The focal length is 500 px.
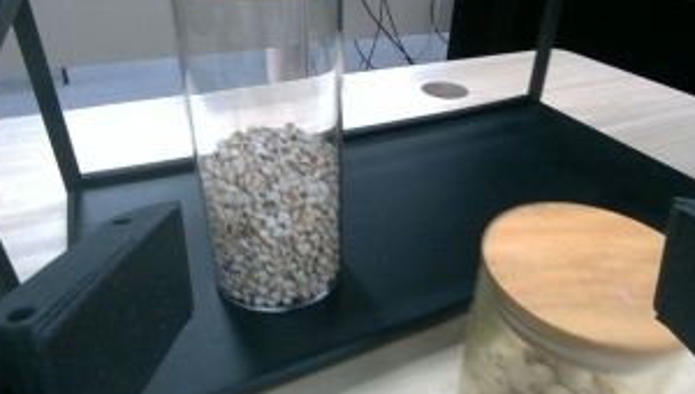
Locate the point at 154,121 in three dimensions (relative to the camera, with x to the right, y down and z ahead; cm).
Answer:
(-18.7, -7.4, 50.0)

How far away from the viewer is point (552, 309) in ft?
0.501

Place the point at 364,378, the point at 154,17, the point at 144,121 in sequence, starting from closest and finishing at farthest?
the point at 364,378 < the point at 144,121 < the point at 154,17

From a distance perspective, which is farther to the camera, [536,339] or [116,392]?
[536,339]

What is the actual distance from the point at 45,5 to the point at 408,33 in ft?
4.195

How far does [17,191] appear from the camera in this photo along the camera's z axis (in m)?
0.391

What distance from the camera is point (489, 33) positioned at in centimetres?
142.1

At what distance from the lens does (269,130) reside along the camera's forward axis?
222 millimetres

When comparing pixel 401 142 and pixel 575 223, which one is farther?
pixel 401 142

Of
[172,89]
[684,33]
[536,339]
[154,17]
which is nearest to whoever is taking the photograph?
[536,339]

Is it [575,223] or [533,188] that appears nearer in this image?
[575,223]

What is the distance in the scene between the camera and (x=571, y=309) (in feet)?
0.500

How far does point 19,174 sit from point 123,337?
1.325 ft

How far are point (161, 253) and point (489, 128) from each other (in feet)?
1.423

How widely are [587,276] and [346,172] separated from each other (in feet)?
0.834

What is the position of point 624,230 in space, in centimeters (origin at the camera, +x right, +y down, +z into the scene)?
(10.6, 1.3, 18.5)

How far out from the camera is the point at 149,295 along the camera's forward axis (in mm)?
85

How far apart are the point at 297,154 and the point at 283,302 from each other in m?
0.084

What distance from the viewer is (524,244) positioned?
18.0 cm

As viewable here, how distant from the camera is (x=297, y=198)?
24.2cm

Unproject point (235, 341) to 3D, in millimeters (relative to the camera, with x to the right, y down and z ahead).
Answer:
(-55, 71, 254)

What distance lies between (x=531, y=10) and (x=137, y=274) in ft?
4.725

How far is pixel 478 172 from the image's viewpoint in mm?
404
